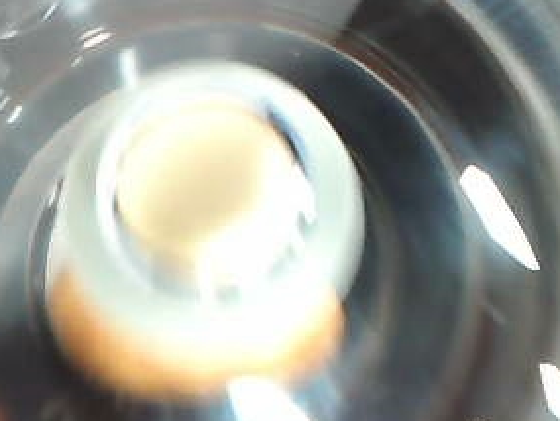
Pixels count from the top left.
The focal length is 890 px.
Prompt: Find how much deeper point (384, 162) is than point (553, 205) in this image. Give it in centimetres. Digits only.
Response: 6.5

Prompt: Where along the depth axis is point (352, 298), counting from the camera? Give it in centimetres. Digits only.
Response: 35.4

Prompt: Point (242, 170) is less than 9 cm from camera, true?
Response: Nope.

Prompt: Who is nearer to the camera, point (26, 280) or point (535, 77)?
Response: point (535, 77)

